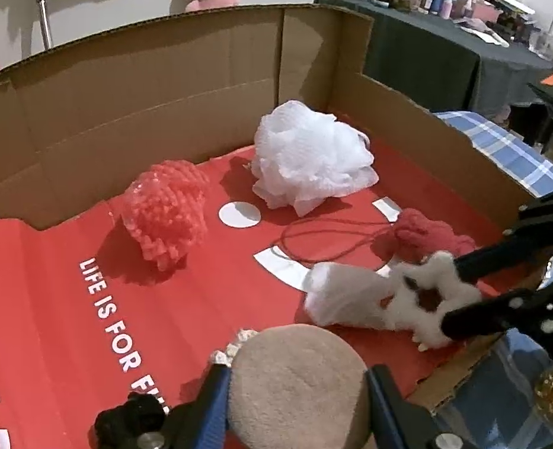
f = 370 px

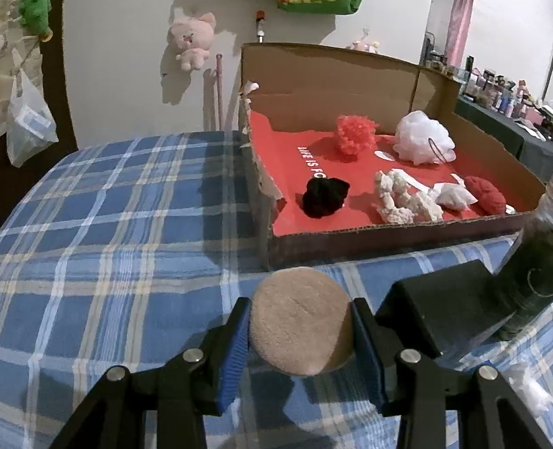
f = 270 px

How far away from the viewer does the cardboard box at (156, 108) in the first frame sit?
10.5 inches

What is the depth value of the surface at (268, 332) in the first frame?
4.8 inches

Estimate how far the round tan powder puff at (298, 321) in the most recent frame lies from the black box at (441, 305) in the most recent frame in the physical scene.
2.5 inches

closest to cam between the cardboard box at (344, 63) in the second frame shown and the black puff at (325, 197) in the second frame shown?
the black puff

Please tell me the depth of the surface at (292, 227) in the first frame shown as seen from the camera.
10.8 inches

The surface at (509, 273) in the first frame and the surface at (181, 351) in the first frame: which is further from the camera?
the surface at (509, 273) in the first frame

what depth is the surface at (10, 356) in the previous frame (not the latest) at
6.0 inches

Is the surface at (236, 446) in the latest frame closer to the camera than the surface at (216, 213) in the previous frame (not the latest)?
yes

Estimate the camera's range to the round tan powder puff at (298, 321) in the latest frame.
4.2 inches

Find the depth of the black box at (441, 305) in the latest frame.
3.9 inches

